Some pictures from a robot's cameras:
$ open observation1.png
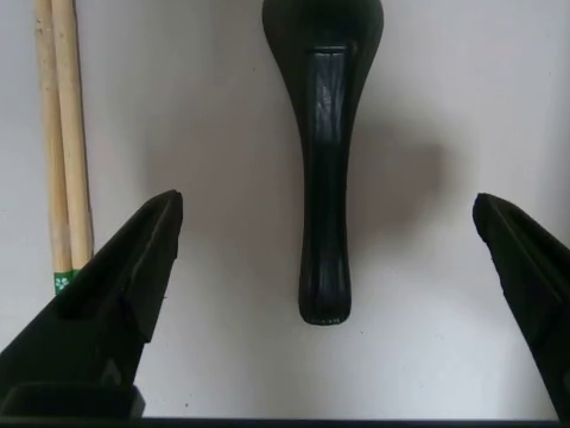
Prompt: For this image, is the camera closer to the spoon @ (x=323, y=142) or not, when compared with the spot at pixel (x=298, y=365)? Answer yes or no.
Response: Yes

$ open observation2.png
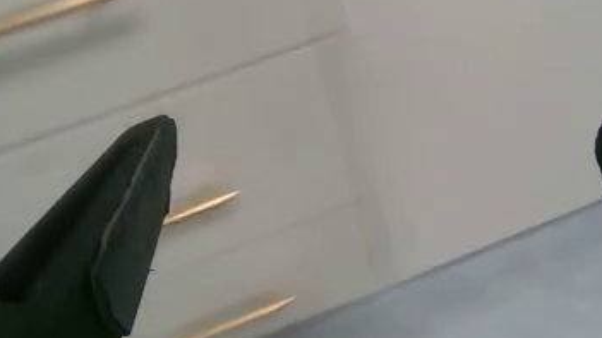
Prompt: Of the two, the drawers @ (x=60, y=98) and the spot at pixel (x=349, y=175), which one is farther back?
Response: spot at pixel (x=349, y=175)

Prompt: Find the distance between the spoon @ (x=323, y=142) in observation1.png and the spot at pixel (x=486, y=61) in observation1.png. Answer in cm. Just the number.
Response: 7.7

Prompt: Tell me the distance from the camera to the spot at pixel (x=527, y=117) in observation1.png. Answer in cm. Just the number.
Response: 15.8

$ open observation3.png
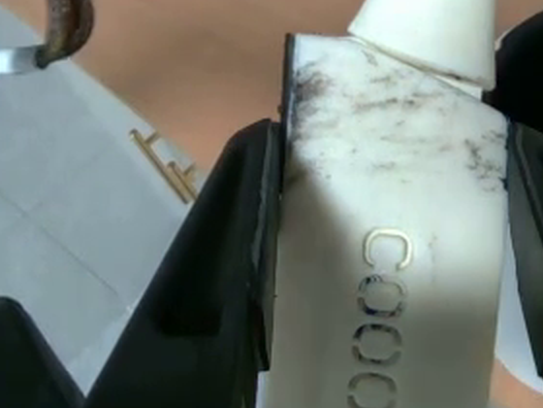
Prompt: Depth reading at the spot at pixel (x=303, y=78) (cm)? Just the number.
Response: 13.7

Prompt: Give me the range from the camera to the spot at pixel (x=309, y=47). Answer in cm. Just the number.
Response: 14.0

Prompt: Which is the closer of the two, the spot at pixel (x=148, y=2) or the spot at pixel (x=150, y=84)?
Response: spot at pixel (x=150, y=84)

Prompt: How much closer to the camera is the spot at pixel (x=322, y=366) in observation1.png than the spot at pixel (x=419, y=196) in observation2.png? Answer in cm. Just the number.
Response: 43.3

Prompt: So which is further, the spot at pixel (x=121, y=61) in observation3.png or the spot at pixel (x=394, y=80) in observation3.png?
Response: spot at pixel (x=121, y=61) in observation3.png

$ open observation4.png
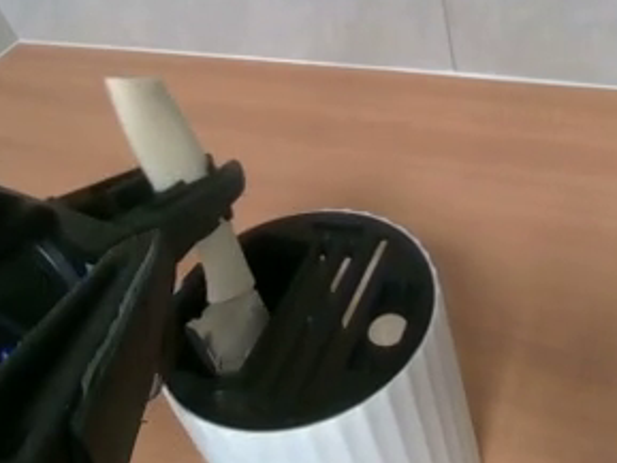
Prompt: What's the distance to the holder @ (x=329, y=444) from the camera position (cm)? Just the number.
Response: 32.2

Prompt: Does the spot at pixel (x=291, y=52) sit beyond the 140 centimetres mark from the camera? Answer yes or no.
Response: No

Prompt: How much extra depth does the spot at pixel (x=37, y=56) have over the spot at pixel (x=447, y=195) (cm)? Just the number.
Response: 44.2

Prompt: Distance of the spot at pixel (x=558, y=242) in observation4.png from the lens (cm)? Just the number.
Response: 60.7

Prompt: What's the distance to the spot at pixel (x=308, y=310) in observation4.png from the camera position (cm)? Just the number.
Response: 35.7

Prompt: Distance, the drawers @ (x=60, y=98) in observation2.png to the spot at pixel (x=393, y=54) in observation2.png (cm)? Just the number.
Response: 26.6

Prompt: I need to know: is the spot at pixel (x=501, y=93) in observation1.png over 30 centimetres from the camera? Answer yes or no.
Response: No

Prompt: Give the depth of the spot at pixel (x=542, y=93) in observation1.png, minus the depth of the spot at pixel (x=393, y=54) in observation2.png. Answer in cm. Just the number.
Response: -32.6

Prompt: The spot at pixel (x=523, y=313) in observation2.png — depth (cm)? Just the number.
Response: 86.0

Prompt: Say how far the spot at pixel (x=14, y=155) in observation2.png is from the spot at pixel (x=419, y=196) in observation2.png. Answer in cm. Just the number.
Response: 39.6

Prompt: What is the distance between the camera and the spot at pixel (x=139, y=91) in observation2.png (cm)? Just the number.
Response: 43.8

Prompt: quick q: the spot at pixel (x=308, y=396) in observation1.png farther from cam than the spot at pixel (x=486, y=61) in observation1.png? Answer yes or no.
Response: Yes

